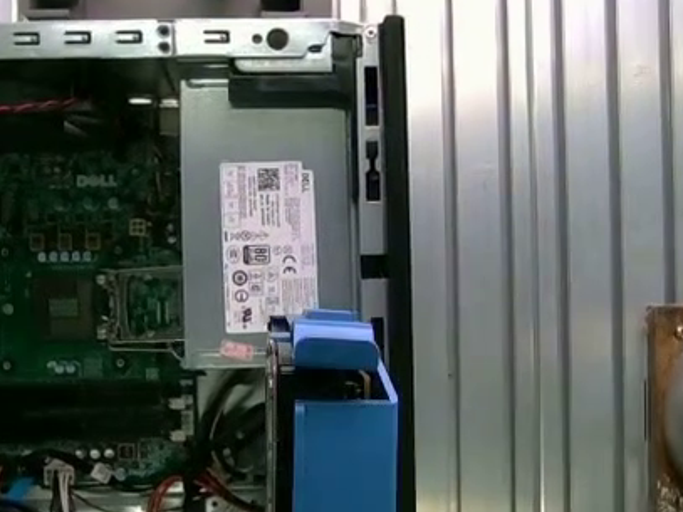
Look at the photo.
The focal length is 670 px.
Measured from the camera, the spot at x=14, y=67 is 0.281 meters away.
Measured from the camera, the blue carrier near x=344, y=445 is 0.126 meters away.
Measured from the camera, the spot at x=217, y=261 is 0.298 meters away.
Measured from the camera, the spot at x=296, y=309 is 0.302 meters away.
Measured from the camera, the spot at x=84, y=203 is 0.420 meters away.
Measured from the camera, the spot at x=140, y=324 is 0.427 meters away.
